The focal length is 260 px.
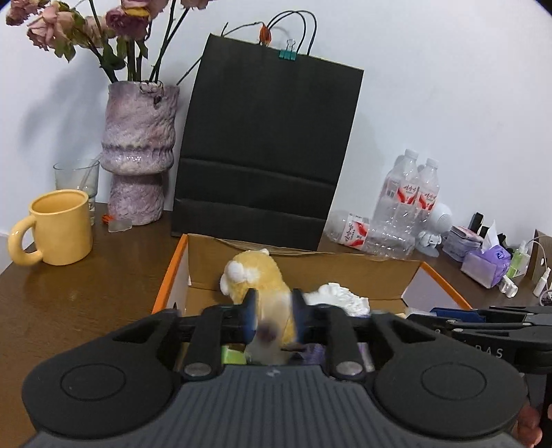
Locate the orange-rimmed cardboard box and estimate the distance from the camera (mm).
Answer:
[174,272], 202 mm

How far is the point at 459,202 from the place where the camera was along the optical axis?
1.988ft

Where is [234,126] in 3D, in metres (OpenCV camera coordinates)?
(-0.059, -0.154, 0.354)

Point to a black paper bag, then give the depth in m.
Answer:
(265, 155), 0.378 m

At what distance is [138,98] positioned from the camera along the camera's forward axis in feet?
0.98

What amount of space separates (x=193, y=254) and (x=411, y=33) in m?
0.64

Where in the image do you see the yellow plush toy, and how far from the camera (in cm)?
(253, 276), 22.7 cm

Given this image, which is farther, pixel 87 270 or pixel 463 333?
pixel 87 270

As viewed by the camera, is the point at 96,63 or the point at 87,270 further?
the point at 96,63

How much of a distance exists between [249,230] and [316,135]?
18.3 cm

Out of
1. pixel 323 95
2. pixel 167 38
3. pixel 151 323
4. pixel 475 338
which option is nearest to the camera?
pixel 151 323

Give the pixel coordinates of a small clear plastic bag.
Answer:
[265, 339]

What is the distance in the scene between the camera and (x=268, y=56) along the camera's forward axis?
12.75 inches

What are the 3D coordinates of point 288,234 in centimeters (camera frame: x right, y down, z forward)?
(2.3, 0.5, 43.1)

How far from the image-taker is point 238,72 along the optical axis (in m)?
0.32

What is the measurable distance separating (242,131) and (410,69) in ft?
1.38

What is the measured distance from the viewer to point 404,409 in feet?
0.13

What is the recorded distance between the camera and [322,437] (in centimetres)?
3.7

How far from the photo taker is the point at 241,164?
37.8 cm

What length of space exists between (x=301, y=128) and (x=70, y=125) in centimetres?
48.2

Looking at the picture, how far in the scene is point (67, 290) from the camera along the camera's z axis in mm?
223
